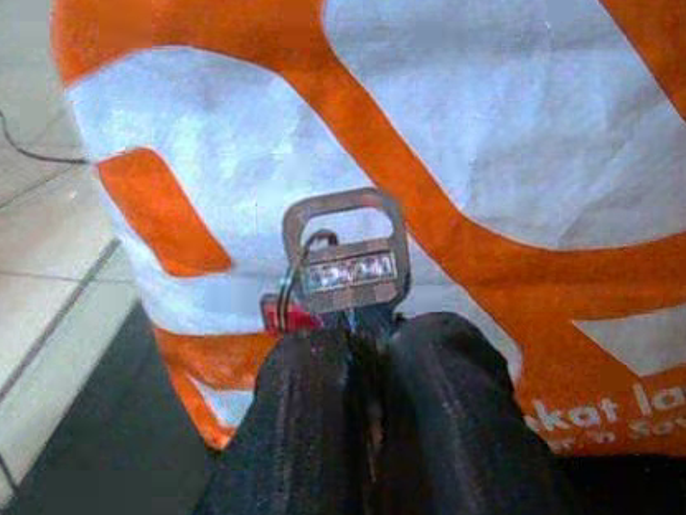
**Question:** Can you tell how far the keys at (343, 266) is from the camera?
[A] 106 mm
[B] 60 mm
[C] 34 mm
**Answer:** A

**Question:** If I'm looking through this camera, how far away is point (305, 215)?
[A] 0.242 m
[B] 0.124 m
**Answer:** B

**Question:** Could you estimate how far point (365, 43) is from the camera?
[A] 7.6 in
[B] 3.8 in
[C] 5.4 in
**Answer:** A

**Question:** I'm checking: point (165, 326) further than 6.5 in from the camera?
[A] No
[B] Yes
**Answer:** B

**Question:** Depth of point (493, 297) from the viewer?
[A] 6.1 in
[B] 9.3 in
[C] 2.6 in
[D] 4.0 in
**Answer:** B

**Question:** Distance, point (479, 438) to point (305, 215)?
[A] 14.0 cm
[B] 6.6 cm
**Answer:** B

